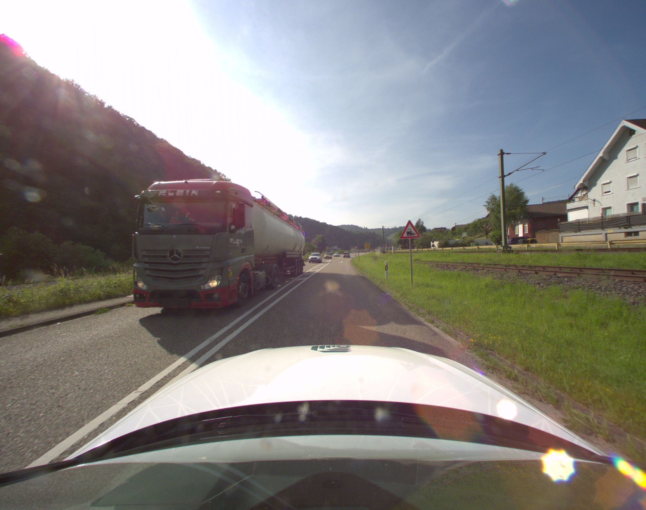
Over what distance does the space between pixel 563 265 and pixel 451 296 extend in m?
5.74

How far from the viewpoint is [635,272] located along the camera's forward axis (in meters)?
6.90

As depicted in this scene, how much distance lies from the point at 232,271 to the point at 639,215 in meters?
32.9

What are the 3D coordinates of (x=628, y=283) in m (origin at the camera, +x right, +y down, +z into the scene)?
(6.78, 0.66, 5.44)

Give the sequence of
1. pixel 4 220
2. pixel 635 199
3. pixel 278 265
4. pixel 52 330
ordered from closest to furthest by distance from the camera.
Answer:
pixel 52 330 → pixel 278 265 → pixel 635 199 → pixel 4 220

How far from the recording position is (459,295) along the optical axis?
24.2 ft

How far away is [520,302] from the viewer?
6.07 m

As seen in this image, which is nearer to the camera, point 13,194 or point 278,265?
point 278,265

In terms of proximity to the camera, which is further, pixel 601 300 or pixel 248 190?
pixel 248 190

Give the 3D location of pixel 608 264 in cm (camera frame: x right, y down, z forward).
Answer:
(976, 39, 838)

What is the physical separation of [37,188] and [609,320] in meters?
115

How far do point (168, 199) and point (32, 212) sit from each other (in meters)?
95.2

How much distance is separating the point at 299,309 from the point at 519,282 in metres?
6.56

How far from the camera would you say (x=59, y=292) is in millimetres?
7322

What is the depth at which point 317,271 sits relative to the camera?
820 inches

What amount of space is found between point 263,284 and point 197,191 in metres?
3.87

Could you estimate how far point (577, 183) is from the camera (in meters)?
28.5

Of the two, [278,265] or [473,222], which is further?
[473,222]

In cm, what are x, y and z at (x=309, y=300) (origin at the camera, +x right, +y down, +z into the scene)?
(-58, 148, 768)

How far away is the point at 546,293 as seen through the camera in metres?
6.02

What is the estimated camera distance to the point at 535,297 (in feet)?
20.0

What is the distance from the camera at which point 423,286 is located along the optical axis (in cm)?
911

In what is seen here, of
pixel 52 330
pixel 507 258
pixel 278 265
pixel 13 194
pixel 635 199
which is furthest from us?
pixel 13 194
